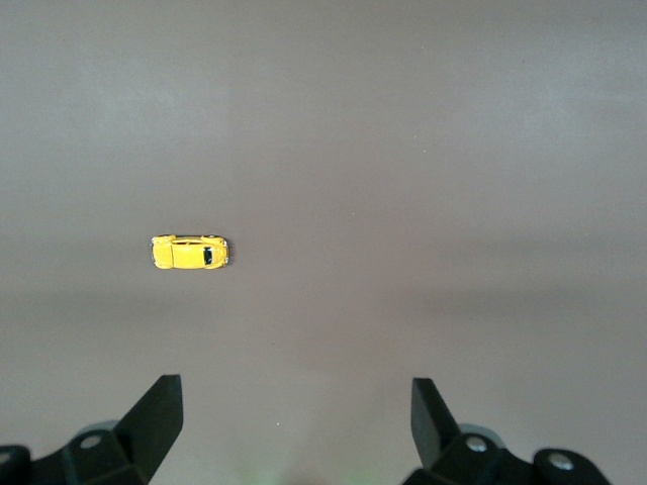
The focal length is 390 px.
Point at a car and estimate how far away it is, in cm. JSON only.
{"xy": [190, 252], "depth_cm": 53.5}
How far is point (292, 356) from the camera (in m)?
0.599
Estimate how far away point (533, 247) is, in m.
0.551
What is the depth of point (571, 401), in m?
0.598
